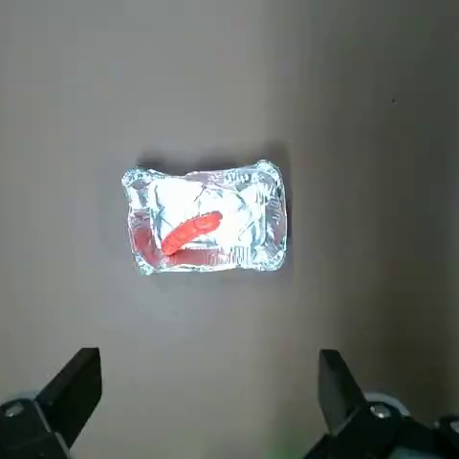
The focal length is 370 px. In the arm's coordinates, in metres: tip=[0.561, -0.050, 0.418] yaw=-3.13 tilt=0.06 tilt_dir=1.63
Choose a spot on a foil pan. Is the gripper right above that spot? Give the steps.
Foil pan: at (246, 217)
Where the gripper would land: (230, 218)
Error right in the image ≈ 0.024 m
Error up in the image ≈ 0.002 m
Image right, in the arm's axes = (cos(yaw), sin(yaw)) = (cos(-3.13), sin(-3.13)) = (-1.000, -0.012)
Image up, in the arm's axes = (-sin(yaw), cos(yaw)) = (0.012, -1.000)
Move = error right × image right + error up × image up = 0.024 × (-1.000, -0.012) + 0.002 × (0.012, -1.000) = (-0.024, -0.002) m
New position = tip + move = (0.561, -0.050) + (-0.024, -0.002) = (0.537, -0.052) m
Length of the move = √((-0.024)² + (-0.002)²) = 0.024 m
Lined up (within 0.02 m)? 0.024 ≥ 0.02, so no
